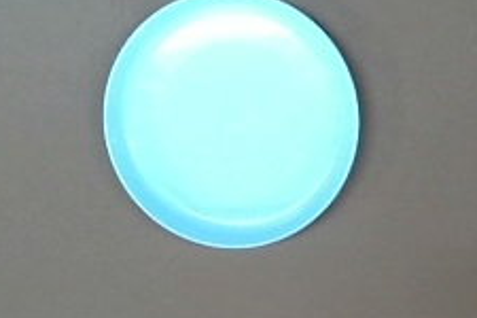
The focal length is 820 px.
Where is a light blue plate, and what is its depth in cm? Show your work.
Position in the image: (232, 121)
Opposite edges: (104, 118), (359, 118)
Apparent span = 359 - 104 = 255 px
True span ≈ 18.4 cm
Depth = focal length · true span / apparent span = 820 · 18.4 / 255 = 59.2 cm
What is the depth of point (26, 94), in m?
0.609
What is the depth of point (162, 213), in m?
0.607
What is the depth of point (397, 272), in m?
0.619
